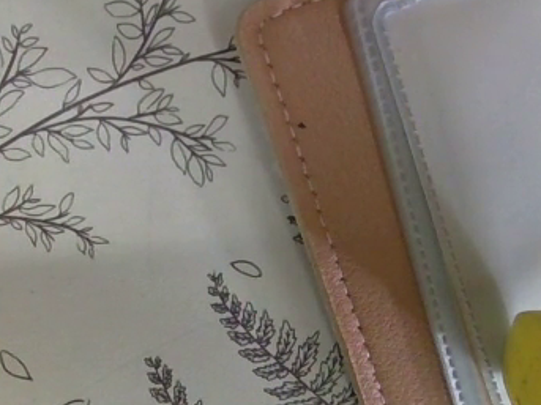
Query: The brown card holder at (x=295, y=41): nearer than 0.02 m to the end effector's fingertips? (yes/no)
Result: No.
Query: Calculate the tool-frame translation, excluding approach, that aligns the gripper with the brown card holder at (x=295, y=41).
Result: 0.015 m right and 0.042 m up.
